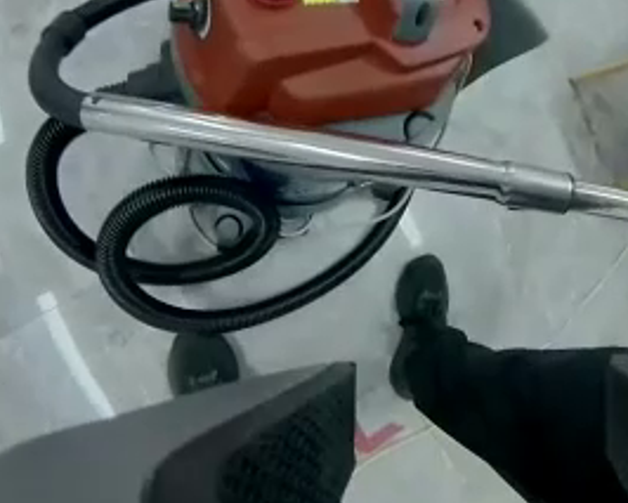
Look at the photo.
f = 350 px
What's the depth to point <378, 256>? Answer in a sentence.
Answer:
The picture puts point <378, 256> at a depth of 70.1 cm.
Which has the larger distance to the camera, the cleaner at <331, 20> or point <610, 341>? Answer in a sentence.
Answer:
Between the cleaner at <331, 20> and point <610, 341>, the greater distance from the camera belongs to point <610, 341>.
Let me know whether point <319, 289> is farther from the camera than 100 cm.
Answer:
No
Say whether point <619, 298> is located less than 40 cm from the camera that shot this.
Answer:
No
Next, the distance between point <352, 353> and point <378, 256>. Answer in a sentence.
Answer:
As the crow flies, point <352, 353> to point <378, 256> is 18.9 cm.
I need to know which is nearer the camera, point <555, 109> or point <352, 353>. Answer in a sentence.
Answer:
Comparing point <555, 109> and point <352, 353>, the smaller distance from the camera belongs to point <352, 353>.
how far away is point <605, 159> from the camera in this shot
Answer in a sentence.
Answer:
From the look of it, point <605, 159> is 86.9 cm from the camera.
